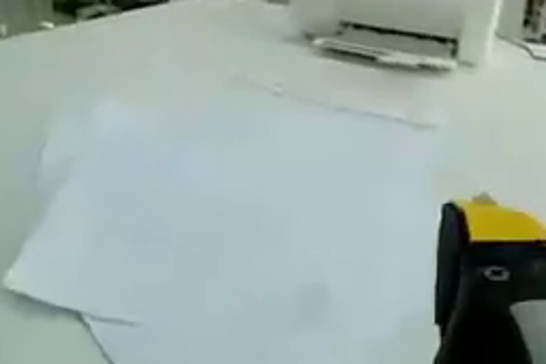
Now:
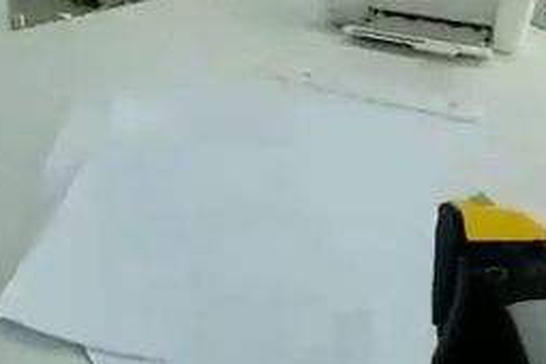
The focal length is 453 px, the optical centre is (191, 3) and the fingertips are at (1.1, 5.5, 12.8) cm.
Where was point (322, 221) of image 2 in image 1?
[291, 214]
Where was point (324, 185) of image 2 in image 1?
[292, 183]
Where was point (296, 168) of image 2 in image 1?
[267, 167]
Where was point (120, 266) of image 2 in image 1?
[110, 248]
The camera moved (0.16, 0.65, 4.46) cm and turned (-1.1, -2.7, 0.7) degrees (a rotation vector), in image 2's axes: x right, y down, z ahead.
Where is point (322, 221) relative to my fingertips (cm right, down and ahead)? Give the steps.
In image 1: (291, 214)
Lens distortion: too large to triangulate
Estimated depth ≈ 29.4 cm
Right of the camera ≈ 9.6 cm
Down from the camera ≈ 16.0 cm
From the fingertips = (right, down, depth) − fingertips = (9.6, 16.0, 29.4) − (1.1, 5.5, 12.8) = (8.5, 10.5, 16.6) cm
Would closing now pinch that exact spot? no
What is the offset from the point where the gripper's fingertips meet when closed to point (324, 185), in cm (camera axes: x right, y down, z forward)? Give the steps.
In image 1: (292, 183)
Lens distortion: too large to triangulate
Estimated depth ≈ 34.0 cm
Right of the camera ≈ 10.9 cm
Down from the camera ≈ 14.9 cm
From the fingertips = (right, down, depth) − fingertips = (10.9, 14.9, 34.0) − (1.1, 5.5, 12.8) = (9.8, 9.4, 21.2) cm
Would closing now pinch that exact spot? no
